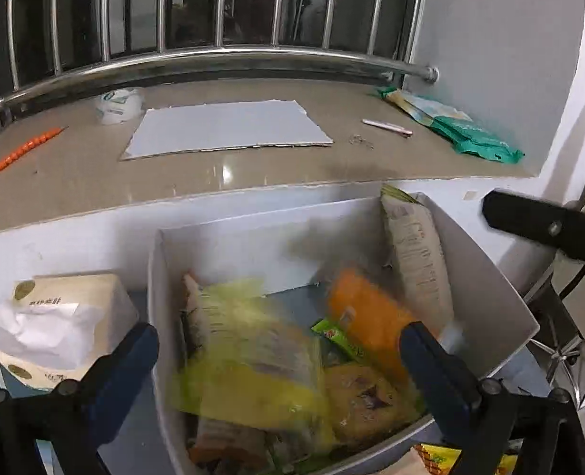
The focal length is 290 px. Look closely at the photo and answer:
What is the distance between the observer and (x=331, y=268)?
0.332 meters

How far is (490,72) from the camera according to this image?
1.694 ft

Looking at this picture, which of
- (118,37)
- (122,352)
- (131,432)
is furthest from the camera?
(118,37)

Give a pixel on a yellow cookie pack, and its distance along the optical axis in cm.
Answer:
(362, 400), 20.9 cm

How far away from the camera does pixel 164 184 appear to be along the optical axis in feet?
0.895

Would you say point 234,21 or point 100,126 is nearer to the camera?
point 100,126

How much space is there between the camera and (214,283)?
27.8 centimetres

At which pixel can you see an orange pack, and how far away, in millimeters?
(367, 318), 255 millimeters

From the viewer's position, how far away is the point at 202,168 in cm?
30.2

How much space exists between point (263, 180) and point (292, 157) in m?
0.066

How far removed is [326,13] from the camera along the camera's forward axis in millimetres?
533

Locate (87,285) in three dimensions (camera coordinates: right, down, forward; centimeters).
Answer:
(-18.1, 4.3, 21.2)

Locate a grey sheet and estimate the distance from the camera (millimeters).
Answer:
[229, 129], 382 millimeters

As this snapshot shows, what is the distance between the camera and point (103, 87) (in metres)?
0.566

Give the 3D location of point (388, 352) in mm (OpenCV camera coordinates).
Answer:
(84, 100, 232)

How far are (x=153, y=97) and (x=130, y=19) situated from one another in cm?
20.9

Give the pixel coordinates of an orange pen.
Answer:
(24,150)

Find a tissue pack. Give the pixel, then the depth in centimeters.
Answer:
(58, 324), 17.1 centimeters

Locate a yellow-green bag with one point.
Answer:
[249, 357]

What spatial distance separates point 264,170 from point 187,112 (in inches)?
9.02

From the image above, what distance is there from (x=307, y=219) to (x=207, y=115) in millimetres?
277

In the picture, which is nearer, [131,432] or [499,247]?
[131,432]

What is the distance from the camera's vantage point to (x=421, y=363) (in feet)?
0.288
